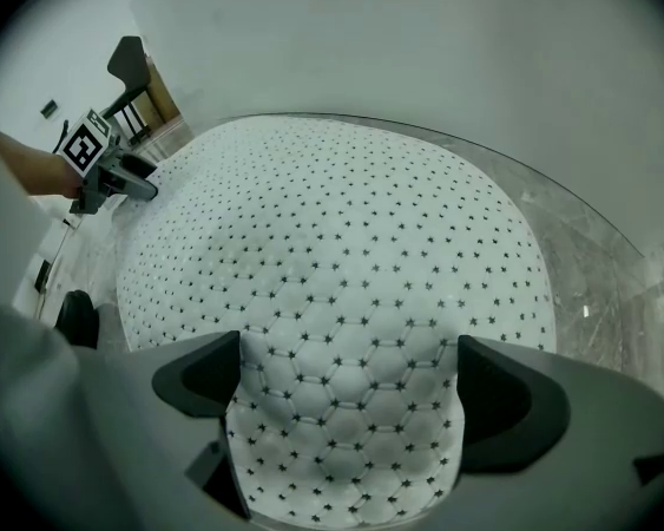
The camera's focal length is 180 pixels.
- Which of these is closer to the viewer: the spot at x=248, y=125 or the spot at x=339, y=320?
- Comparing the spot at x=248, y=125 and the spot at x=339, y=320, the smaller distance from the camera belongs to the spot at x=339, y=320.
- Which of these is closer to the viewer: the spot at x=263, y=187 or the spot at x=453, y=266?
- Comparing the spot at x=263, y=187 and the spot at x=453, y=266, the smaller distance from the camera belongs to the spot at x=453, y=266.
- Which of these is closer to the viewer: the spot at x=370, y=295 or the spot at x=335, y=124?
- Comparing the spot at x=370, y=295 and the spot at x=335, y=124, the smaller distance from the camera belongs to the spot at x=370, y=295.
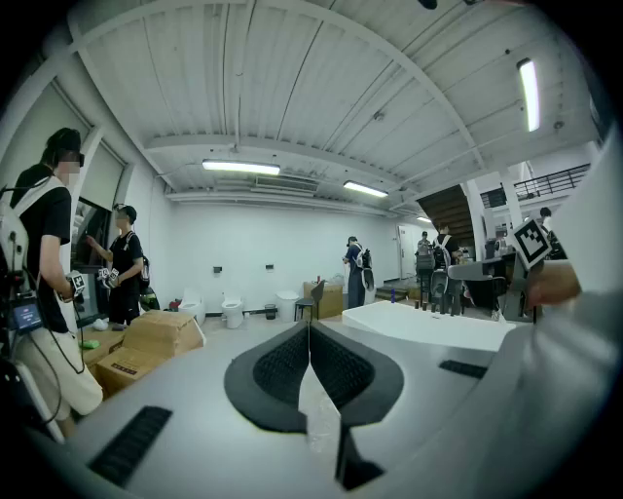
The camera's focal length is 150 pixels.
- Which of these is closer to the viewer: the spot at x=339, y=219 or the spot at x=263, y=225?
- Comparing the spot at x=339, y=219 and the spot at x=263, y=225, the smaller distance from the camera belongs to the spot at x=263, y=225.
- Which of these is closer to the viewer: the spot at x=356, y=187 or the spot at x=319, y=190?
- Comparing the spot at x=356, y=187 and the spot at x=319, y=190, the smaller distance from the camera belongs to the spot at x=356, y=187.
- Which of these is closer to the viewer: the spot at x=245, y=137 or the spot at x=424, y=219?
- Comparing the spot at x=245, y=137 and the spot at x=424, y=219, the smaller distance from the camera belongs to the spot at x=245, y=137.
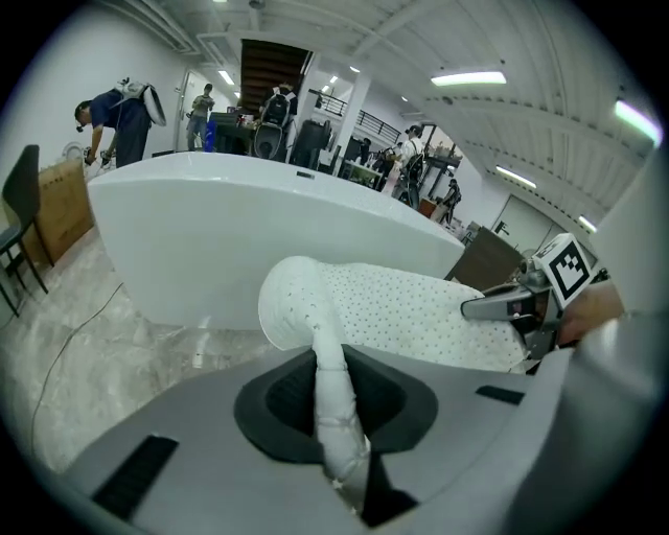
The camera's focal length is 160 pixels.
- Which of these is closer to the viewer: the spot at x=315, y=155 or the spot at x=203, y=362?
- Comparing the spot at x=315, y=155 and the spot at x=203, y=362, the smaller distance from the camera belongs to the spot at x=203, y=362.
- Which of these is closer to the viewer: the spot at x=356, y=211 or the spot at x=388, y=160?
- Comparing the spot at x=356, y=211 and the spot at x=388, y=160, the smaller distance from the camera belongs to the spot at x=356, y=211.
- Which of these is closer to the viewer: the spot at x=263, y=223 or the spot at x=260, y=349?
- Comparing the spot at x=263, y=223 and the spot at x=260, y=349, the smaller distance from the camera belongs to the spot at x=263, y=223.
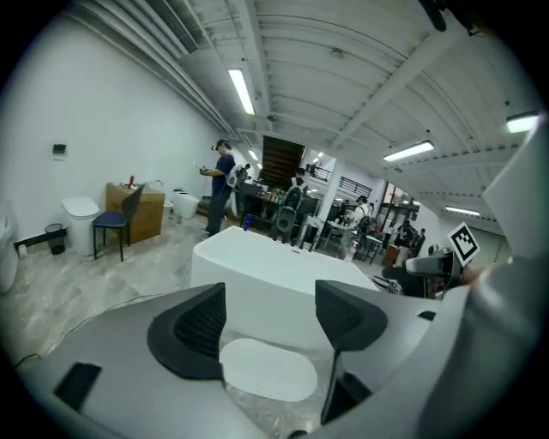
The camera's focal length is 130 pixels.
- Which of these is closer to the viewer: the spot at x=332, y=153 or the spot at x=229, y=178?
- Comparing the spot at x=332, y=153 and the spot at x=229, y=178, the smaller distance from the camera belongs to the spot at x=229, y=178.
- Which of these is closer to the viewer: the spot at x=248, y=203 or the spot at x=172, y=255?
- Comparing the spot at x=248, y=203 and the spot at x=172, y=255, the smaller distance from the camera belongs to the spot at x=172, y=255.
